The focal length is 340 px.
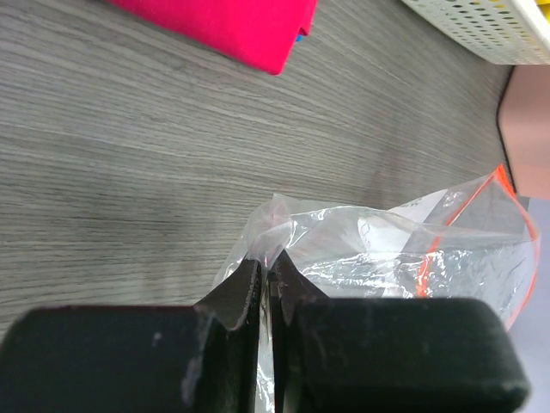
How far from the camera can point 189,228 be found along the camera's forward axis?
17.1 centimetres

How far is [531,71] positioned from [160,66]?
51.2 centimetres

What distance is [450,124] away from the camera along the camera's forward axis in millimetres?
364

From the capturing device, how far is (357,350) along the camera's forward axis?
3.1 centimetres

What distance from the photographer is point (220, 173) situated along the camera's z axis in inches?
7.05

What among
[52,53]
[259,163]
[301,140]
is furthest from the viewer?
[301,140]

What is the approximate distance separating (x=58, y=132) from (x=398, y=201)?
26.9 centimetres

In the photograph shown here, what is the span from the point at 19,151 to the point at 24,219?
2.5 cm

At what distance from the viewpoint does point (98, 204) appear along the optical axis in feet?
0.462

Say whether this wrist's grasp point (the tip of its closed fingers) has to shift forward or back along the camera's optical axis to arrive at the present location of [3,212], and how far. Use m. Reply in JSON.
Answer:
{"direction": "back", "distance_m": 0.030}

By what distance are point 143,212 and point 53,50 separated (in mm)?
71

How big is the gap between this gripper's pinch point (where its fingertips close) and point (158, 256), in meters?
0.055

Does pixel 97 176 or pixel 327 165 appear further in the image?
pixel 327 165

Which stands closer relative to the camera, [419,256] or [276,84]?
[276,84]

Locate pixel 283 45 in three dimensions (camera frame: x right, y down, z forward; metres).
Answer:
(0.004, -0.081, 0.167)

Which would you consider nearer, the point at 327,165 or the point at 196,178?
the point at 196,178

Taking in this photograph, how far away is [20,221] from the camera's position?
0.405 feet

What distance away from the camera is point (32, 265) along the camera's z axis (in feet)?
0.420

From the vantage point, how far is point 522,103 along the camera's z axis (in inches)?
17.14

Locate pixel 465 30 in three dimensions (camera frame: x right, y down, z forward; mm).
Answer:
(165, -155, 291)

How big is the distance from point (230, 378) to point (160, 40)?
5.83 inches

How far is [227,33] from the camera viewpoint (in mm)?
146

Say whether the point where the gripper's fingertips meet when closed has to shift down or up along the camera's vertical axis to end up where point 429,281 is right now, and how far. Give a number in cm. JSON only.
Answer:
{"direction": "down", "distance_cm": 3.5}

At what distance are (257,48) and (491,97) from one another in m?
0.412

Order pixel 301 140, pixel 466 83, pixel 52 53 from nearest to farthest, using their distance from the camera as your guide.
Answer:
pixel 52 53 → pixel 301 140 → pixel 466 83

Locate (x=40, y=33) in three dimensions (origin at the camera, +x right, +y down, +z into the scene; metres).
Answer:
(-0.085, -0.063, 0.120)

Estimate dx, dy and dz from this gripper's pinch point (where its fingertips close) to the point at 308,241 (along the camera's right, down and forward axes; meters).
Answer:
(0.023, 0.001, 0.047)
